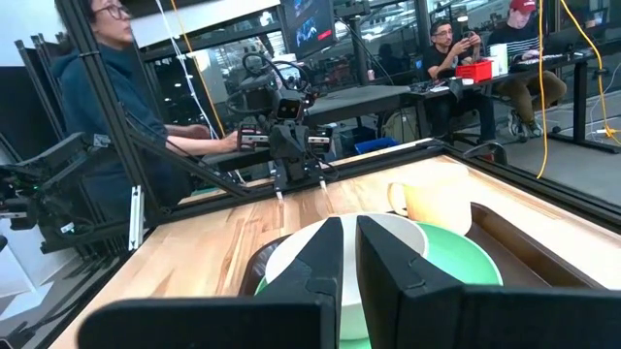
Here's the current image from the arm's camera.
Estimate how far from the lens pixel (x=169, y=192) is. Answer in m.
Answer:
The depth is 0.82 m.
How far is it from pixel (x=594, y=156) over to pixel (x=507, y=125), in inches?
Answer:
My estimate is 29 in.
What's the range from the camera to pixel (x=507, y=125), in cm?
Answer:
It's about 287 cm away.
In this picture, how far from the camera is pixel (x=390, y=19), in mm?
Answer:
3169 mm, roughly.
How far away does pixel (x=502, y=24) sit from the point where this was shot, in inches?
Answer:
Somewhere near 95 in.
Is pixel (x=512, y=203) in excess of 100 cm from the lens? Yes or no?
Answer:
No.
